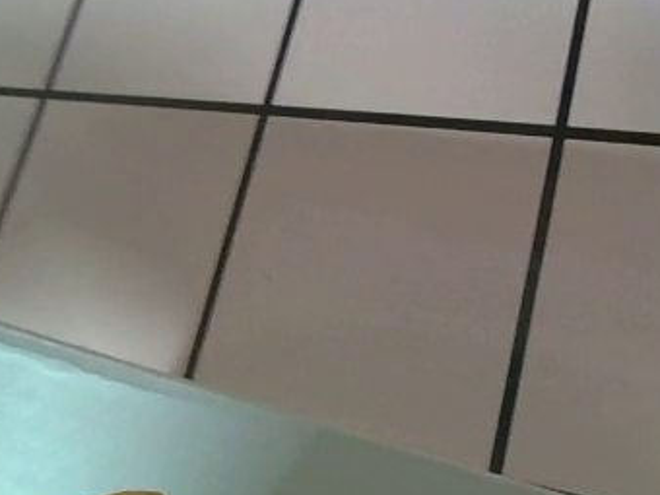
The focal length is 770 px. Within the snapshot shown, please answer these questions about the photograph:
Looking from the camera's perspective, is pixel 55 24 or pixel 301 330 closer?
pixel 301 330

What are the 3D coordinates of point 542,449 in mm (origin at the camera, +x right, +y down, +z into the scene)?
(55, 52, 195)

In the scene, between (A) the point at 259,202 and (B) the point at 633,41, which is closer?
(B) the point at 633,41

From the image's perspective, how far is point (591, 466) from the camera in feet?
0.619

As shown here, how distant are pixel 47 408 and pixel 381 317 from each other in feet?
0.365

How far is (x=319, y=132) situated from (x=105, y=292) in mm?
90

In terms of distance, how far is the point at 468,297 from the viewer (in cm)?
21.5

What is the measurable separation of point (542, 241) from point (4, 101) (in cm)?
22.2

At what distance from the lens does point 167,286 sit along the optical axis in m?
0.257

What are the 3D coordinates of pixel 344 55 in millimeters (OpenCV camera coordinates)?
(5, -64, 257)

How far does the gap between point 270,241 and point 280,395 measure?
0.160 ft

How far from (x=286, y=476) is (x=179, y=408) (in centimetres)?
2.2

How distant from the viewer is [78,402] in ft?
0.427

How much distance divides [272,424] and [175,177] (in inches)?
6.43

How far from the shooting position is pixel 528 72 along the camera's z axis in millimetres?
227

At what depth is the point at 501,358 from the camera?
20.6 centimetres

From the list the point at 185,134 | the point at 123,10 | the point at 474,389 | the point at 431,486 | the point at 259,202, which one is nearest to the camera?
the point at 431,486

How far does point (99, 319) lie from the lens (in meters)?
0.264

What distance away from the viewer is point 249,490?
0.116 metres

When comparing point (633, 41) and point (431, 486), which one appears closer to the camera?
point (431, 486)

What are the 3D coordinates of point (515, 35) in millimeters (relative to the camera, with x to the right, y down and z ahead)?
(58, -66, 233)

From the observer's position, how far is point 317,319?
0.761 ft

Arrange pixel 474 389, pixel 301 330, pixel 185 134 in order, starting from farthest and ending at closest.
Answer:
pixel 185 134 → pixel 301 330 → pixel 474 389
